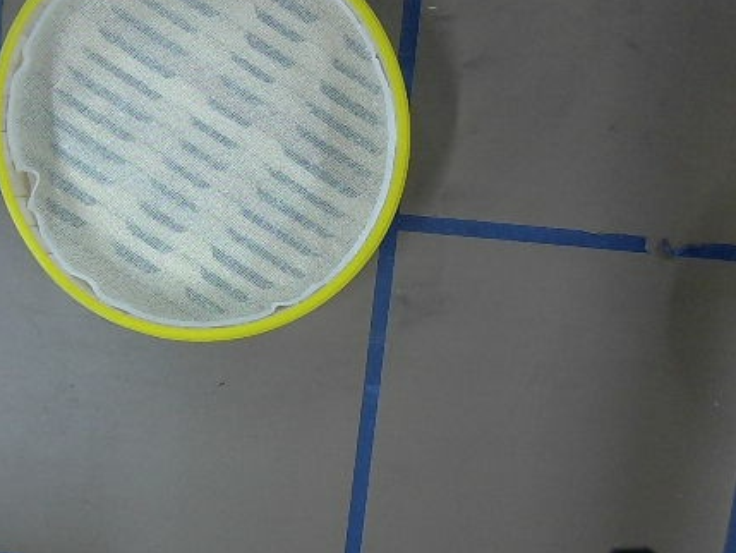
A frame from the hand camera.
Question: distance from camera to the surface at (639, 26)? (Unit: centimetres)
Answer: I'd estimate 47.2 centimetres.

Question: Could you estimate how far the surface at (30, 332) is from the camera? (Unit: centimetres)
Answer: Maybe 47.3 centimetres.

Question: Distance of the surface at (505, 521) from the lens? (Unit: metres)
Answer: About 0.508 metres.

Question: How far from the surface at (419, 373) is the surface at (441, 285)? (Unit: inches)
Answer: 2.2 inches or so.

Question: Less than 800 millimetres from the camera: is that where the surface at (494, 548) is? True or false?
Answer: true

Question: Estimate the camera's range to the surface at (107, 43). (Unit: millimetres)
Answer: I'd estimate 426 millimetres.

